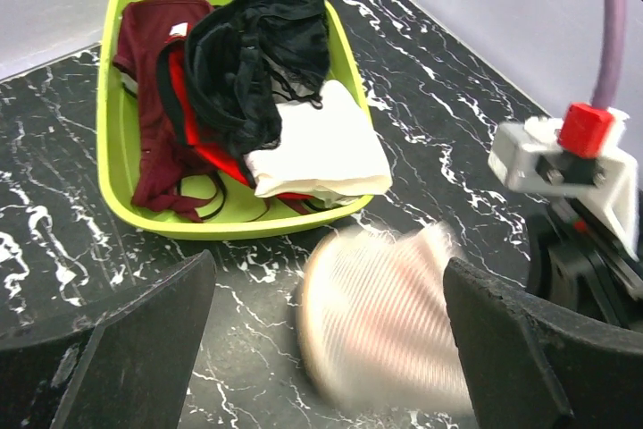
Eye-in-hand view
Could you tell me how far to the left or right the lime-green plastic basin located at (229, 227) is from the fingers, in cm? 9.2 to the left
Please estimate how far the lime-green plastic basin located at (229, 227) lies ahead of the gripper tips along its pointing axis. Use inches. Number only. 5.3
